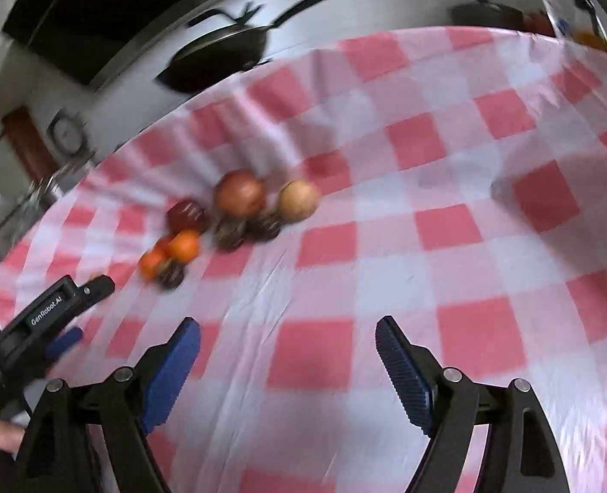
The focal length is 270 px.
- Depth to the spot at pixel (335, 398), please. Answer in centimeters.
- Approx. 13.9 cm.
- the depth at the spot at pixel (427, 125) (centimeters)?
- Approx. 23.7 cm.
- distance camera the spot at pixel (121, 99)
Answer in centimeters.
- Approx. 77.8 cm.
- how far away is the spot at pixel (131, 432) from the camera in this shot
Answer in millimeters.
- Approx. 42 mm.
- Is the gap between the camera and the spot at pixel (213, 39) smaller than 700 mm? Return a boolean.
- True
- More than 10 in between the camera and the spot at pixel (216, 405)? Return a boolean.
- False
